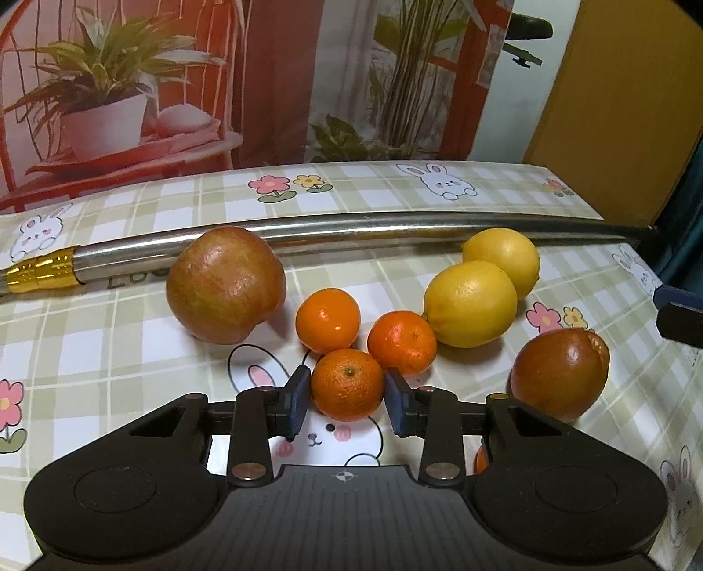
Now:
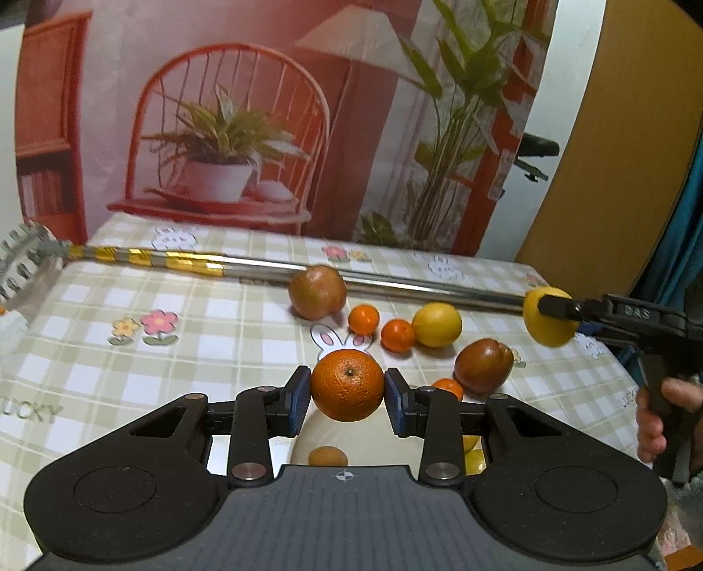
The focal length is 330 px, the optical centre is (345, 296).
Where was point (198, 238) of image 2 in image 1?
[66, 223]
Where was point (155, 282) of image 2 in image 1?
[4, 323]
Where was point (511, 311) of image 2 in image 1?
[555, 241]
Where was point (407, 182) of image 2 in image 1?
[369, 70]
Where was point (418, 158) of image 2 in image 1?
[379, 38]
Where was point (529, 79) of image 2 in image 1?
out of view
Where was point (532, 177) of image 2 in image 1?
[522, 61]
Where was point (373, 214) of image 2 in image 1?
[328, 119]
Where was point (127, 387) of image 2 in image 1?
out of view
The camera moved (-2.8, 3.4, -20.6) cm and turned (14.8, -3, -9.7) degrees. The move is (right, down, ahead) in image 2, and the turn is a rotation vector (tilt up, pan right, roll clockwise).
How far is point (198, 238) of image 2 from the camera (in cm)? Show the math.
In image 1: (66, 223)
Lens distortion: too large to triangulate
Estimated depth ≈ 47.2 cm
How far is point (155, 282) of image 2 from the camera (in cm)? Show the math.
In image 1: (4, 323)
Lens distortion: too large to triangulate
Estimated depth ≈ 36.5 cm
